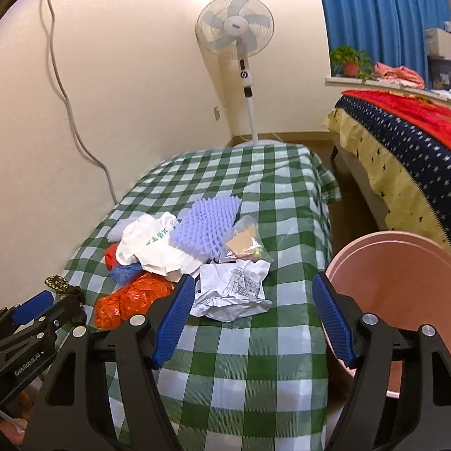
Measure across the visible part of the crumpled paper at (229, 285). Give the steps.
Physical size ≈ 6.4 cm
Endpoints: (229, 262), (231, 321)
Apparent size = sqrt((231 - 229)^2 + (321 - 262)^2) = 59 px
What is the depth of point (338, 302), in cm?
8.4
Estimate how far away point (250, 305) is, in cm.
21.1
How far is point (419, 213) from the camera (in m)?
0.33
